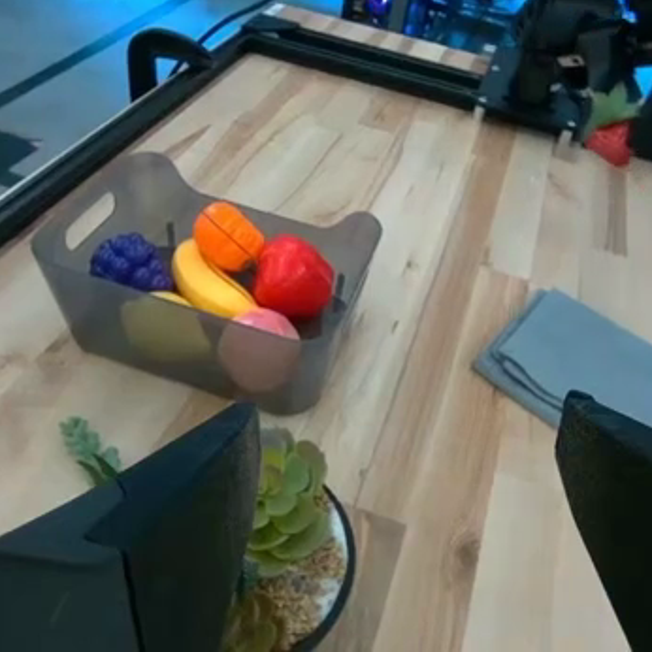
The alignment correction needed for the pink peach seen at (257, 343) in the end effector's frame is 0.064 metres to the left and 0.078 metres down.
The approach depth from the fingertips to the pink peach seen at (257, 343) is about 0.229 metres.
